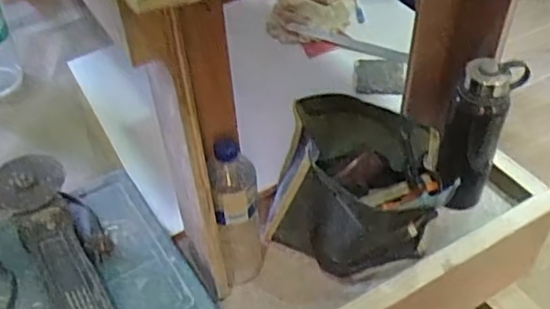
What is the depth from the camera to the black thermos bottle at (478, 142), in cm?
94.4
